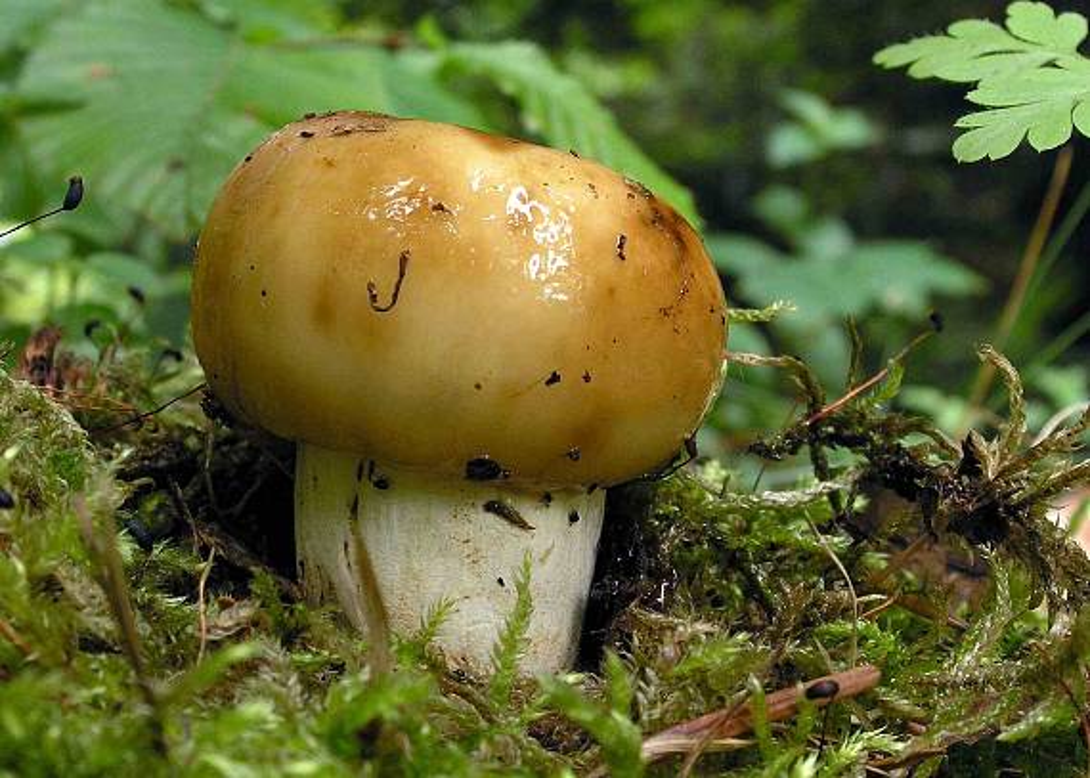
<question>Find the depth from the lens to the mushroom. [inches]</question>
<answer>8.5</answer>
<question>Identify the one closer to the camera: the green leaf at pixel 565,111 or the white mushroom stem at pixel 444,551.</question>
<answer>white mushroom stem</answer>
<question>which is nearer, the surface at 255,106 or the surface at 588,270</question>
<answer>surface at 588,270</answer>
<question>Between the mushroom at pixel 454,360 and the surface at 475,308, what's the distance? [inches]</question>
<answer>0.3</answer>
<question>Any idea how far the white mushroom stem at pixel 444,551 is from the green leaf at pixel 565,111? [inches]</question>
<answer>5.4</answer>
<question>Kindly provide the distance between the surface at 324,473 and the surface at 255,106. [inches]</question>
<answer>4.3</answer>
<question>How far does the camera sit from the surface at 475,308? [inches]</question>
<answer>8.5</answer>
